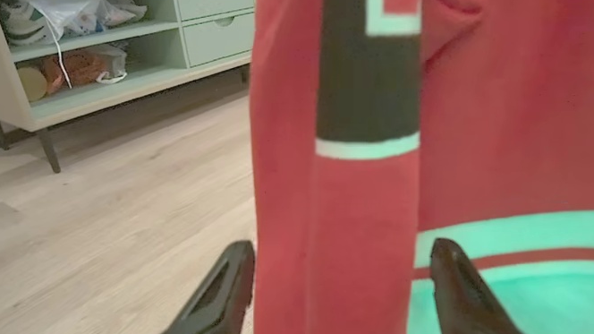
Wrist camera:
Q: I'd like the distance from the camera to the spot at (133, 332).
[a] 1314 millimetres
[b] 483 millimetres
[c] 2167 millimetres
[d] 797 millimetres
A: d
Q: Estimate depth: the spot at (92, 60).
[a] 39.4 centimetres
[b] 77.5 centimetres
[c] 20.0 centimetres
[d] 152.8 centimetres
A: d
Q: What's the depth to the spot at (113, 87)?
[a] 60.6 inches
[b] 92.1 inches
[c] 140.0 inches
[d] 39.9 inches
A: a
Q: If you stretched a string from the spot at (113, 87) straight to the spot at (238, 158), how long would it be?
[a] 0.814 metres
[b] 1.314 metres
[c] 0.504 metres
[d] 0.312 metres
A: c
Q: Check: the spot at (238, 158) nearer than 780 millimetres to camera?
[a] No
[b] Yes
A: a
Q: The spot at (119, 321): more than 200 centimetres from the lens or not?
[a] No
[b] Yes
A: a
